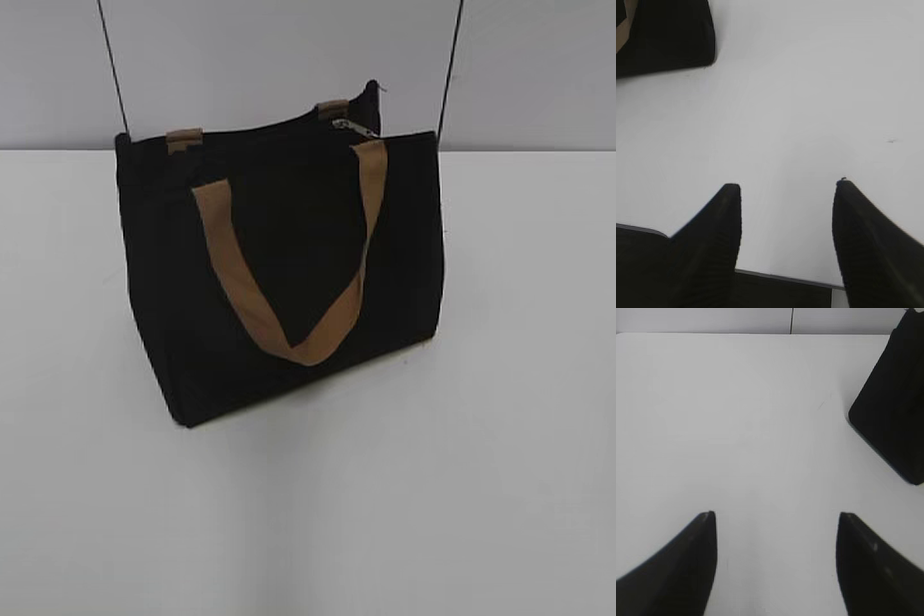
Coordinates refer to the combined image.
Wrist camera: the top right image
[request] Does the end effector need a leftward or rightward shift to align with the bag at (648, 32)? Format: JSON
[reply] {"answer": "left"}
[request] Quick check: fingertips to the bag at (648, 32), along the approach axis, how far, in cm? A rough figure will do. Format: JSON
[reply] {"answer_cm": 29}
